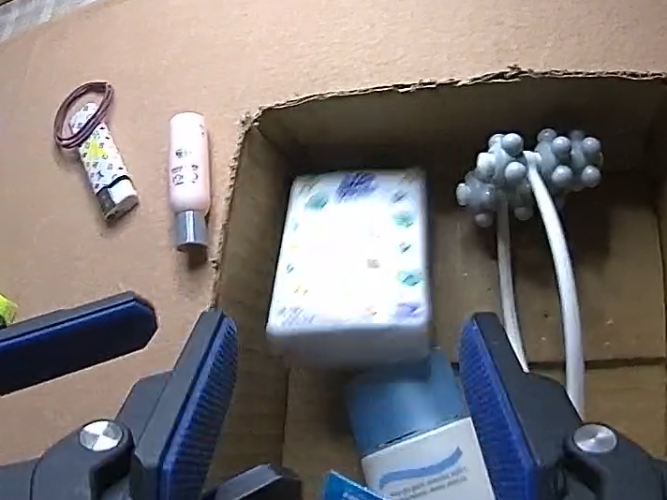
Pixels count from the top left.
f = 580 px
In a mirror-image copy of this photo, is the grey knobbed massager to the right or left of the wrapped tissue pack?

left

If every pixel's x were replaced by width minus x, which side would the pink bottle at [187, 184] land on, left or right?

right

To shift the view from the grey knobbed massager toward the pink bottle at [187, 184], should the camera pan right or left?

left

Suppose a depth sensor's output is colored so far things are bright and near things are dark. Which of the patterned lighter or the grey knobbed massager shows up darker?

the grey knobbed massager

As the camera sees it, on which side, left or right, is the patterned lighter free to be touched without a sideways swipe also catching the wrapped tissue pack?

left

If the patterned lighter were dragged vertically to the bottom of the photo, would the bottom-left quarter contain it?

yes

